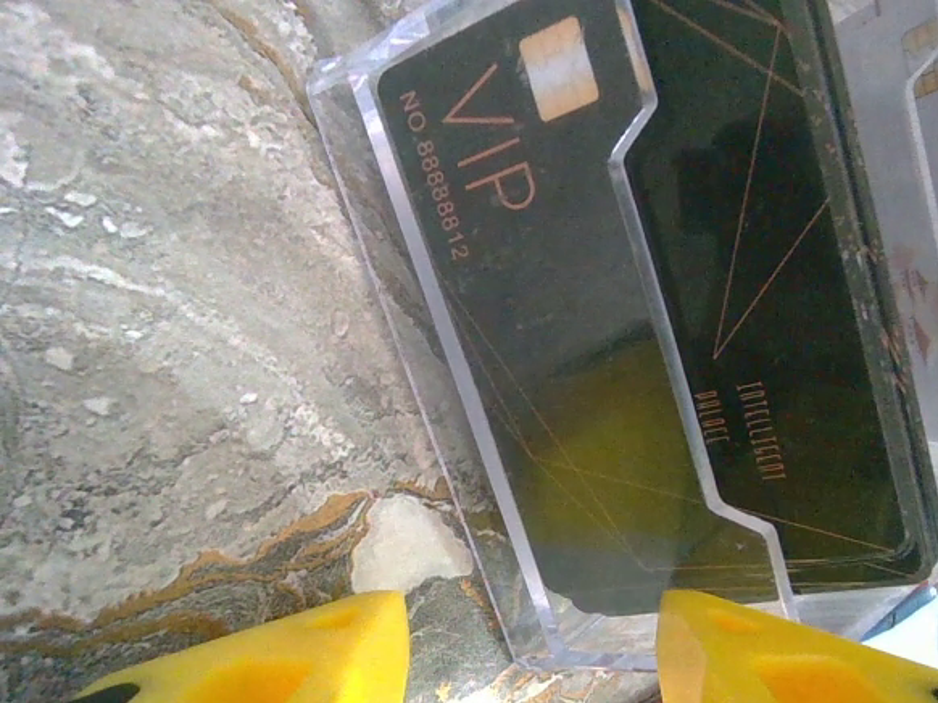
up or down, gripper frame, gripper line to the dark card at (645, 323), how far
Up: 0.043 m.
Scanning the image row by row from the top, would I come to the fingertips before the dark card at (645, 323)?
No.
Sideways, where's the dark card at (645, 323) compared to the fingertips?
Right: 0.015 m.
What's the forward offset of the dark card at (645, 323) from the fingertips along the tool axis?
0.012 m.
